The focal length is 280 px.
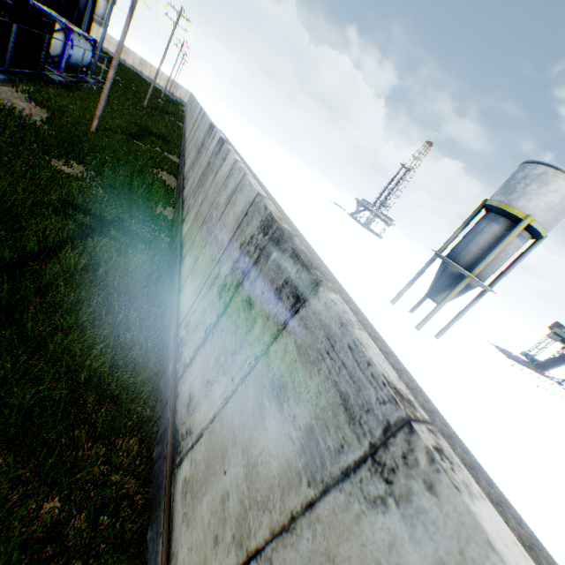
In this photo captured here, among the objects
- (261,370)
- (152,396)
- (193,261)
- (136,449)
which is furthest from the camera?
(193,261)

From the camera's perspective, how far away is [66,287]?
535 cm

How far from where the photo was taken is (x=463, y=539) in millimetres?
1061

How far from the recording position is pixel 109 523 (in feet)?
9.95

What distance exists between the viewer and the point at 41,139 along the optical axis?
9.93 meters

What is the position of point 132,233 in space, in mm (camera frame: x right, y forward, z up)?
(-4362, 8234, 1428)

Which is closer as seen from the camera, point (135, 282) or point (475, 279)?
point (135, 282)

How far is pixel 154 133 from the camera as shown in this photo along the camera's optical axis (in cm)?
2117

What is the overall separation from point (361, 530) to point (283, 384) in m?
1.02

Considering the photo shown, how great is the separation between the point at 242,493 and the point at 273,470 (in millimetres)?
428

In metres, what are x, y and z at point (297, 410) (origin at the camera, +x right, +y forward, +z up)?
(0.10, 2.01, -0.91)

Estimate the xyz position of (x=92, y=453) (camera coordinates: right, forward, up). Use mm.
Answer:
(-2500, 3713, -2245)

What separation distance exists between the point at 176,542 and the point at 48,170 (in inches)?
418

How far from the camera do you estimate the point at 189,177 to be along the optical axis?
12.1 m

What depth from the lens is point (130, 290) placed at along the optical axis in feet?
20.8

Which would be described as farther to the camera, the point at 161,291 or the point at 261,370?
the point at 161,291

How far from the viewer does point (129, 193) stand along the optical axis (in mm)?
10359

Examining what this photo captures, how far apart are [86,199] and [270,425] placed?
31.0 ft

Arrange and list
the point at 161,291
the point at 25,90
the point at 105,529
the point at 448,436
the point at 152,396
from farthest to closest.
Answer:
1. the point at 25,90
2. the point at 448,436
3. the point at 161,291
4. the point at 152,396
5. the point at 105,529

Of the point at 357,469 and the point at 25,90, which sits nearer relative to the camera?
the point at 357,469

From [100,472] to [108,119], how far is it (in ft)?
61.9

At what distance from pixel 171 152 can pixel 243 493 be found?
22334mm

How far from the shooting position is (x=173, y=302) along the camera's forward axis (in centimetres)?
617
